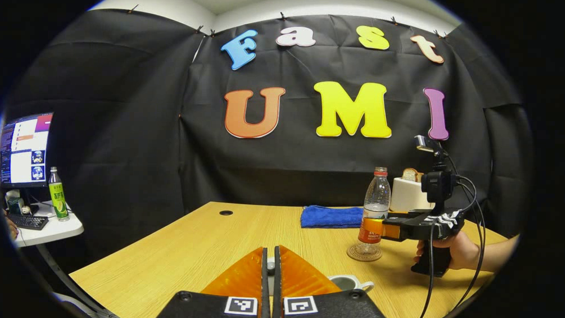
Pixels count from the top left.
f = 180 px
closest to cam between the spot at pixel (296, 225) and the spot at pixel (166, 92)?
The spot at pixel (296, 225)

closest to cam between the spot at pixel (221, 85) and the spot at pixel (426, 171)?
The spot at pixel (426, 171)

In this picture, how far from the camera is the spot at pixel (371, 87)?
About 0.741 m

